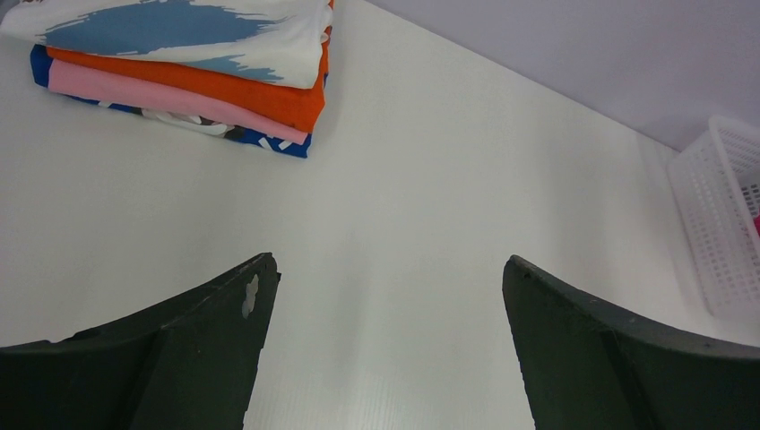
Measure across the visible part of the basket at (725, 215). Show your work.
True size ≈ 31.7 cm
Edges: (714, 116), (714, 316)
Apparent size = 316 - 116 = 200 px
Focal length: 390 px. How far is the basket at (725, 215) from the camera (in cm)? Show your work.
Depth = focal length × true size / apparent size = 390 × 31.7 / 200 = 61.8 cm
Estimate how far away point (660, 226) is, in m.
0.630
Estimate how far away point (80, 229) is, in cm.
32.0
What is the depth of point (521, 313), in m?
0.128
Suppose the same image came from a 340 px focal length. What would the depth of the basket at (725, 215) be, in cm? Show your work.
Depth = focal length × true size / apparent size = 340 × 31.7 / 200 = 53.9 cm
